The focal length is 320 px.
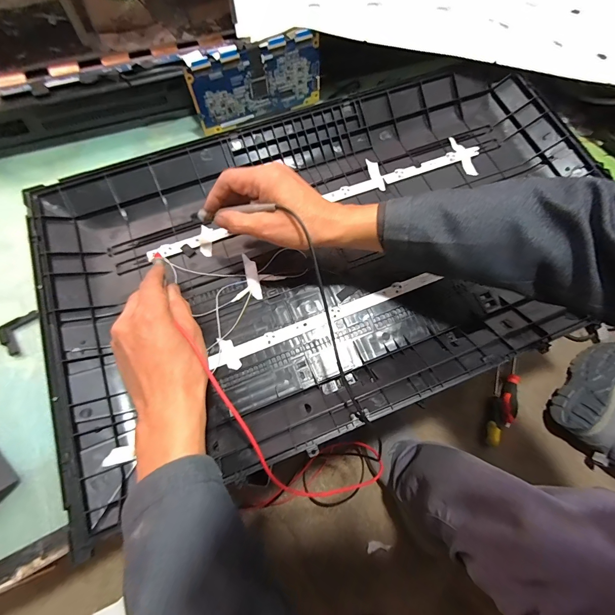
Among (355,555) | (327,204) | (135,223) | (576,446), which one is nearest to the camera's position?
(327,204)

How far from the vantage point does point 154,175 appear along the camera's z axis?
432 millimetres

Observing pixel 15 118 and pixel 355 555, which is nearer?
pixel 15 118

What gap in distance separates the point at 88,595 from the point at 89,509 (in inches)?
15.72

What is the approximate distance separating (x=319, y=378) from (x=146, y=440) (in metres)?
0.185

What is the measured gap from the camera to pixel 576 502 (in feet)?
0.767

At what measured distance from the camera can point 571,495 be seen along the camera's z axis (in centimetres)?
24.2

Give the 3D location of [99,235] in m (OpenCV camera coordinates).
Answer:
(-0.275, -0.096, 0.424)

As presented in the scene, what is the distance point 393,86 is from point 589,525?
1.773 feet

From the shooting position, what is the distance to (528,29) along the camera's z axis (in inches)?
24.60

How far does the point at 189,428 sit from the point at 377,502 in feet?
1.603

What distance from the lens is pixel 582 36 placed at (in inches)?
23.42

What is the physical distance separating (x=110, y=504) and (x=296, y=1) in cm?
85.4

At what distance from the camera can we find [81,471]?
0.312 m

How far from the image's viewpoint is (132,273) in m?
0.415

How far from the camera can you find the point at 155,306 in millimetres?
282

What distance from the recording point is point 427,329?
39.4 centimetres

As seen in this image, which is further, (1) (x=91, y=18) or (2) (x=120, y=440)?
(1) (x=91, y=18)

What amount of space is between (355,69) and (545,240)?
0.483 metres

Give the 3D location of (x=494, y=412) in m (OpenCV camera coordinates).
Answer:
(0.377, 0.211, 0.649)

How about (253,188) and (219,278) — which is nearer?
(253,188)

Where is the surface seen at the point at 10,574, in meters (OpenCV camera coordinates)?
(-0.283, 0.254, 0.308)

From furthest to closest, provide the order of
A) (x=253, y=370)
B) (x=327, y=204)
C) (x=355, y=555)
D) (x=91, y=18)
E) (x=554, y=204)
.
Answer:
(x=91, y=18)
(x=355, y=555)
(x=253, y=370)
(x=327, y=204)
(x=554, y=204)
